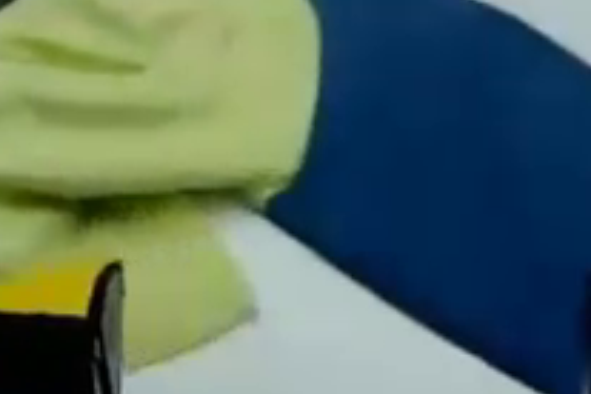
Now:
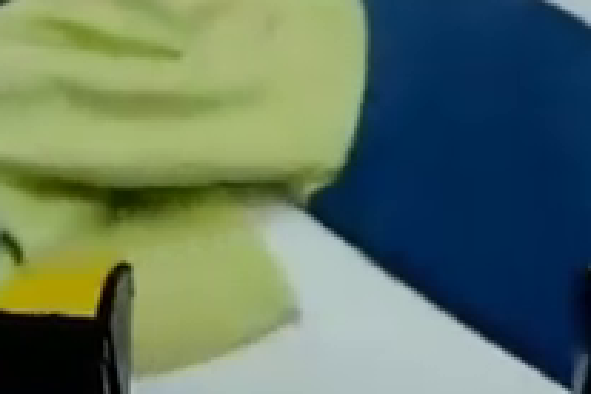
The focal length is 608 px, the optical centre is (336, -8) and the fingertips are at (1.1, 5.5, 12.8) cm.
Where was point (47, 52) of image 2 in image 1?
[16, 68]
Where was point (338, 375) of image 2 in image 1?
[299, 372]
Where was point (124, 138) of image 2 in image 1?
[90, 149]
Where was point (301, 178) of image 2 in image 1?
[257, 184]
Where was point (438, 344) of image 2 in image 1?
[395, 341]
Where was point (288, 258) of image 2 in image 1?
[247, 261]
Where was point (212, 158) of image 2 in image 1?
[174, 166]
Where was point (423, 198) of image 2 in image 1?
[379, 201]
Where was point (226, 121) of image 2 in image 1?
[187, 131]
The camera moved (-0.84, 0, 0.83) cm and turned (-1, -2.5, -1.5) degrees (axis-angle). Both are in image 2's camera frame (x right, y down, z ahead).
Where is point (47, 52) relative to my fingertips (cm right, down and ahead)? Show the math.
In image 1: (16, 68)
Lens distortion: too large to triangulate
Depth by eye ≈ 24.6 cm
Right of the camera ≈ -12.8 cm
Down from the camera ≈ 2.6 cm
From the fingertips = (right, down, depth) − fingertips = (-12.8, 2.6, 24.6) − (1.1, 5.5, 12.8) = (-13.9, -2.9, 11.8) cm
Is that point where the fingertips would close? no
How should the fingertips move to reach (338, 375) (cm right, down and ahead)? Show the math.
In image 1: (299, 372)
Lens distortion: too large to triangulate
Depth by eye ≈ 16.2 cm
Right of the camera ≈ 0.1 cm
Down from the camera ≈ 11.9 cm
From the fingertips = (right, down, depth) − fingertips = (0.1, 11.9, 16.2) − (1.1, 5.5, 12.8) = (-1.0, 6.4, 3.4) cm
Is that point where the fingertips would close? no
